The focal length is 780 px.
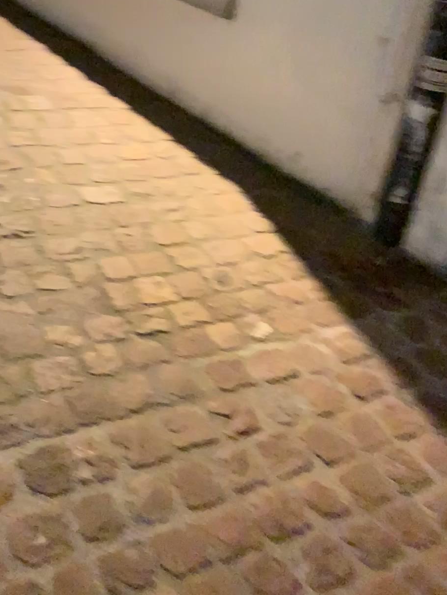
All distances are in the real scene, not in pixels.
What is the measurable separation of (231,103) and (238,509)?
1.48 m

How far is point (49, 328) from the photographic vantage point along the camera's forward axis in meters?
1.77

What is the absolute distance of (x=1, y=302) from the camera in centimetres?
180

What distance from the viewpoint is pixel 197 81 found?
2612mm

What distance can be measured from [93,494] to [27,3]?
2298 mm

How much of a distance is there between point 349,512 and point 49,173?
4.34 ft

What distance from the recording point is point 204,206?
2327mm

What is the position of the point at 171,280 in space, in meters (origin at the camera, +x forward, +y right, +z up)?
(2.01, -0.13, 0.04)

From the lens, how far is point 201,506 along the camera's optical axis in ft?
4.85

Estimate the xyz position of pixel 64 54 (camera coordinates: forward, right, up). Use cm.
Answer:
(291, -60, 92)

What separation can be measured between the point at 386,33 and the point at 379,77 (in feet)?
0.39

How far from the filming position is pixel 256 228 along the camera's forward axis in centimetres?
228

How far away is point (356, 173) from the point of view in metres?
2.33

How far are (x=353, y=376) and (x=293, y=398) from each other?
0.60 ft

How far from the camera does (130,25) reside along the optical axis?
2.73m

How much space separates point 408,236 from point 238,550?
1192 mm

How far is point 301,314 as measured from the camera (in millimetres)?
2012

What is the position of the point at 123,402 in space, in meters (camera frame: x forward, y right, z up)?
(1.64, -0.21, -0.22)
